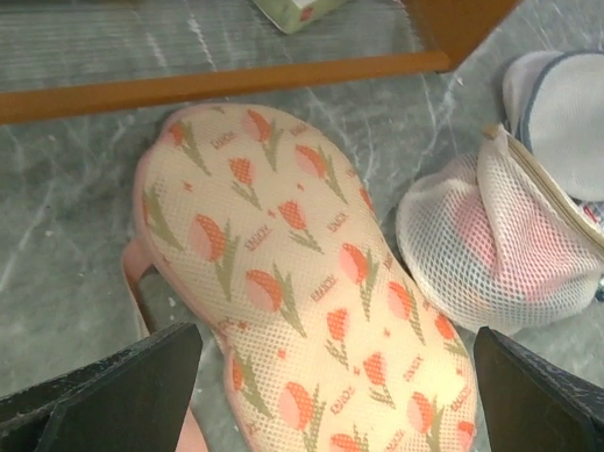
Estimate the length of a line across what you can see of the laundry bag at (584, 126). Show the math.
Actual size ≈ 15.4 cm
Edge pixels: (584, 51), (584, 200)
Size in pixels = 200 − 51 = 149 px
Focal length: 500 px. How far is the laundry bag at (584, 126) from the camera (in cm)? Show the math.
Depth = focal length × actual size ÷ size in pixels = 500 × 15.4 ÷ 149 = 51.7 cm
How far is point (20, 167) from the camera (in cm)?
33.1
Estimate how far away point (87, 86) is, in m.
0.349
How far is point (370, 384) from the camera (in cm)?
34.7
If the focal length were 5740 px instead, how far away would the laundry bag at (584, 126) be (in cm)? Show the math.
Depth = focal length × actual size ÷ size in pixels = 5740 × 15.4 ÷ 149 = 593.3 cm
